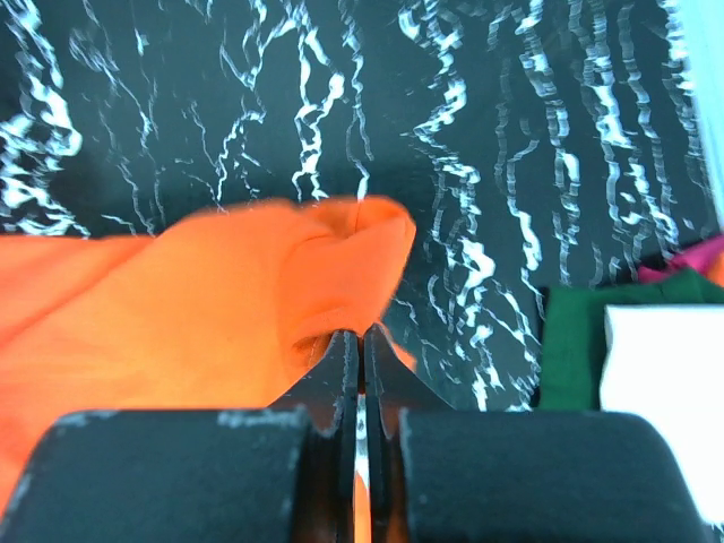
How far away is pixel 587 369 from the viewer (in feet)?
1.26

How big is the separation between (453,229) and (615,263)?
162mm

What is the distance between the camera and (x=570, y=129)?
412 millimetres

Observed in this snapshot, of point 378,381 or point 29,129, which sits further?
point 29,129

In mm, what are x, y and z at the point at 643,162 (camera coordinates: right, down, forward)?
(267, -110, 423)

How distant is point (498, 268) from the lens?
1.286ft

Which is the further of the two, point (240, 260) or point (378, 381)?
point (240, 260)

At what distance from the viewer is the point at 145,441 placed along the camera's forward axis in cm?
3.3

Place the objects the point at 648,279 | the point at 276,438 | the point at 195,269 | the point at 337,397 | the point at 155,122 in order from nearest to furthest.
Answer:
the point at 276,438
the point at 337,397
the point at 195,269
the point at 155,122
the point at 648,279

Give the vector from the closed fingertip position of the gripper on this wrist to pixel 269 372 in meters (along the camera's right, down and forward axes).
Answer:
(-0.073, 0.055, 0.192)

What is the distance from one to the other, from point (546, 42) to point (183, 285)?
391 mm

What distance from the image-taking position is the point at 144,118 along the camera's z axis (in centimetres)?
35.1

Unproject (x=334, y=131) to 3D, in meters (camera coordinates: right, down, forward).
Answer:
(-0.027, -0.123, 0.375)

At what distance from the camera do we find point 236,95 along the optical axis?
0.36 m

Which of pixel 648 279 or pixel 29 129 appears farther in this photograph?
pixel 648 279

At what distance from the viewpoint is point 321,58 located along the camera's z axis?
1.238 feet

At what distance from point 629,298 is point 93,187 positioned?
1.467 ft

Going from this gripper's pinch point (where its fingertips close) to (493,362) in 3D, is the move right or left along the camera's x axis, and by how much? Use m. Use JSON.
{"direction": "right", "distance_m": 0.113}

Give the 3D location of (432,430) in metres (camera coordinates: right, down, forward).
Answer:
(0.005, 0.011, 0.033)

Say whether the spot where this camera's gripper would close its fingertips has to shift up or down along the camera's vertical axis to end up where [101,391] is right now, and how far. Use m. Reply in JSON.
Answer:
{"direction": "down", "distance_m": 0.068}

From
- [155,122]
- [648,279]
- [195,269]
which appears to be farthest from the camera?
[648,279]

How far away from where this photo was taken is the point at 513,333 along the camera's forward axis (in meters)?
0.39

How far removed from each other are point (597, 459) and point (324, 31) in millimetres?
417

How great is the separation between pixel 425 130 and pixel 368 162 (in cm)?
6.0

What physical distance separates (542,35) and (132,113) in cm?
37.1

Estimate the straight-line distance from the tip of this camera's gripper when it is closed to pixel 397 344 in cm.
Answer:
22.9

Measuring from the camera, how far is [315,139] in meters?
0.37
